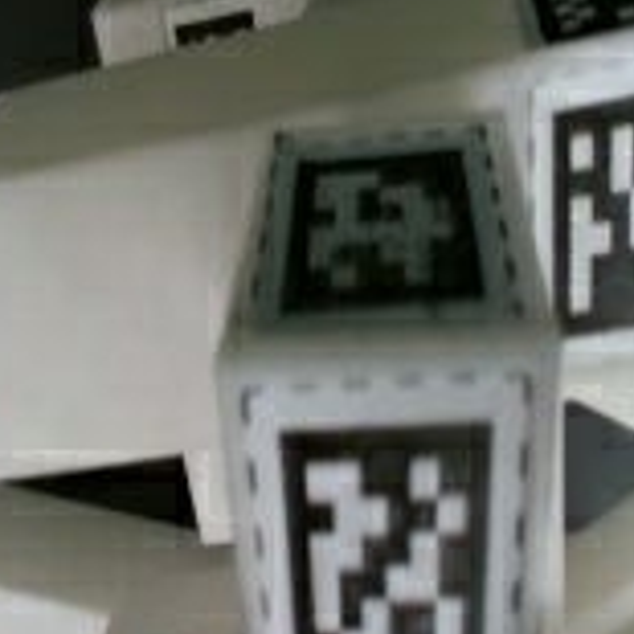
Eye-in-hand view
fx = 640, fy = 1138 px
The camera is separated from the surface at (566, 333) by 9.3 centimetres.
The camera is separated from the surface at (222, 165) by 9.4 centimetres.
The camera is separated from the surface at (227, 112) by 9.7 centimetres.
